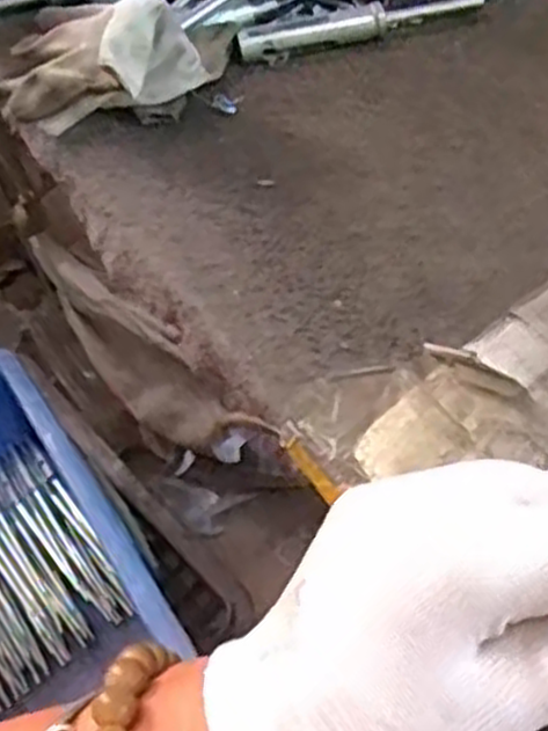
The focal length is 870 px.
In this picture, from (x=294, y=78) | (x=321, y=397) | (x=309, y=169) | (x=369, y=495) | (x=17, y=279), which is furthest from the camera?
(x=17, y=279)

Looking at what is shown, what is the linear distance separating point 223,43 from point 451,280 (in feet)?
0.62

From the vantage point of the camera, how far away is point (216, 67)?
44.0 centimetres

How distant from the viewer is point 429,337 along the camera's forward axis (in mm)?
341

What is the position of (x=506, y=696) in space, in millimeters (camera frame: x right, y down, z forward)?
(59, 83, 223)

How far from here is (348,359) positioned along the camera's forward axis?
13.29 inches

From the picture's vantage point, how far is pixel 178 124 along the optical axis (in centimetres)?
42.5

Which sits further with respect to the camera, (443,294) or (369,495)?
(443,294)

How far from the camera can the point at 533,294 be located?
13.67 inches

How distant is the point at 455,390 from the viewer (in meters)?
0.32

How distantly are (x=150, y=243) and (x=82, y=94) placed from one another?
89mm

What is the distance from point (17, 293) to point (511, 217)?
923 mm

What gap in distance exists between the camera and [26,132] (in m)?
0.43

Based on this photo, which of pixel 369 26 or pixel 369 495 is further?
pixel 369 26

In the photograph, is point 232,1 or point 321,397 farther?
point 232,1

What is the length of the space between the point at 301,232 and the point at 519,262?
0.310 feet

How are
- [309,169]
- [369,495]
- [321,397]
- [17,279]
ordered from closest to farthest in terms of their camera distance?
[369,495]
[321,397]
[309,169]
[17,279]

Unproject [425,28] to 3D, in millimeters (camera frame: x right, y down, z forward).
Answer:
(83, -186, 463)

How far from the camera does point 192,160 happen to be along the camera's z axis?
41.0cm

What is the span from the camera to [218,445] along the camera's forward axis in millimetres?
858

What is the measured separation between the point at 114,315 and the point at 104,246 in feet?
1.50

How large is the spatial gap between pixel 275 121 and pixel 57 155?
10.8cm

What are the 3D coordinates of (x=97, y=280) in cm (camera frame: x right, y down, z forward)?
(-17.1, -8.5, 86.3)
